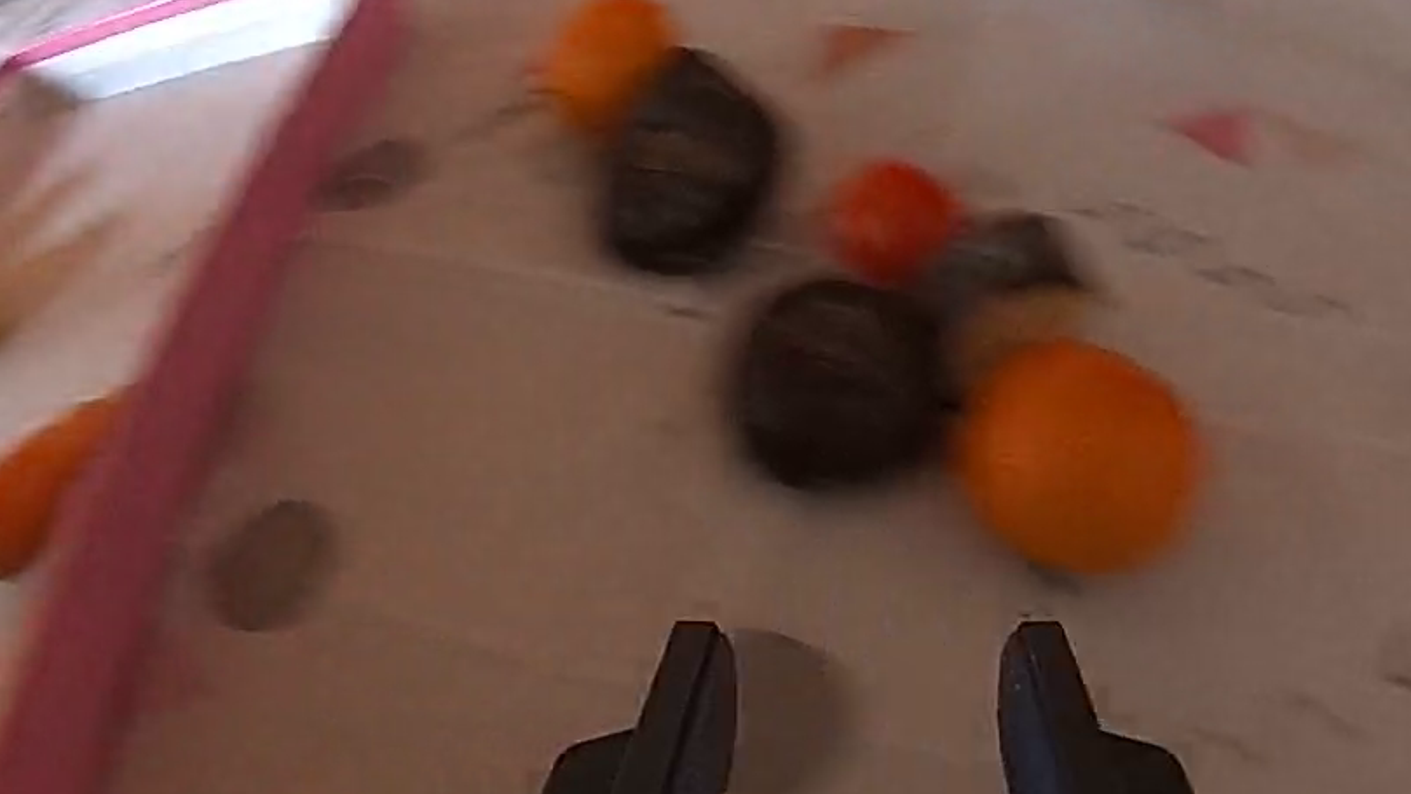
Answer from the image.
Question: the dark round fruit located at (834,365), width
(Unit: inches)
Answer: about 1.5 inches

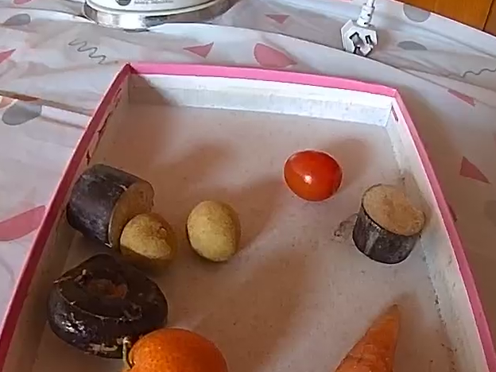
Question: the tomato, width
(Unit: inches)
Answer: about 1.2 inches

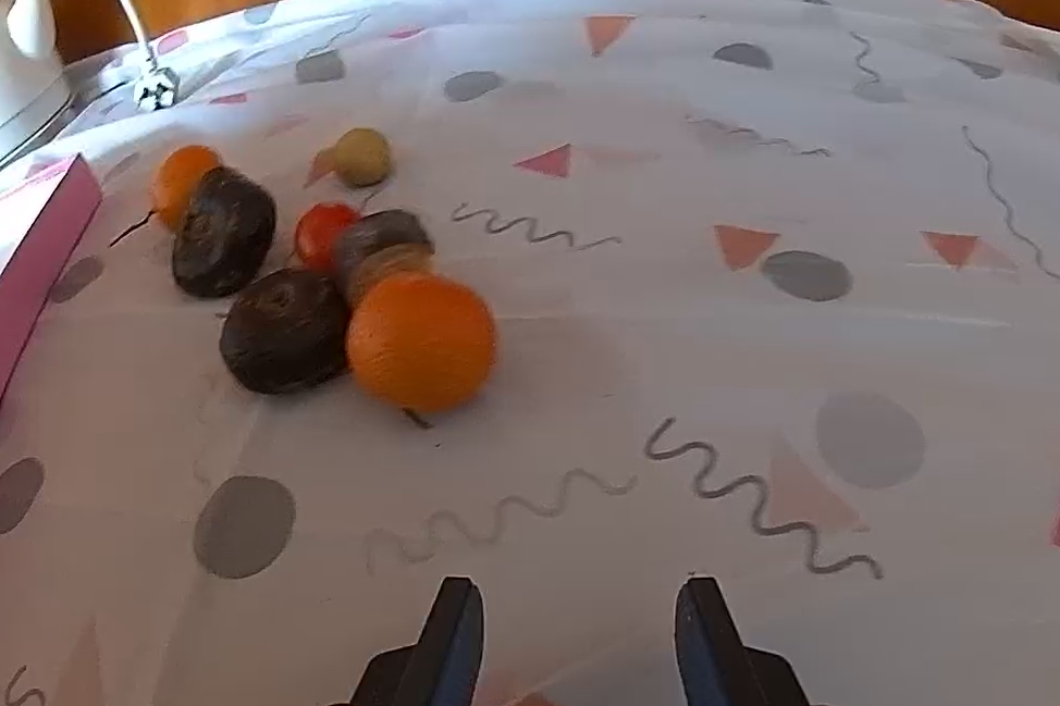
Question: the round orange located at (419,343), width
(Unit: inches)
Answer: about 1.5 inches

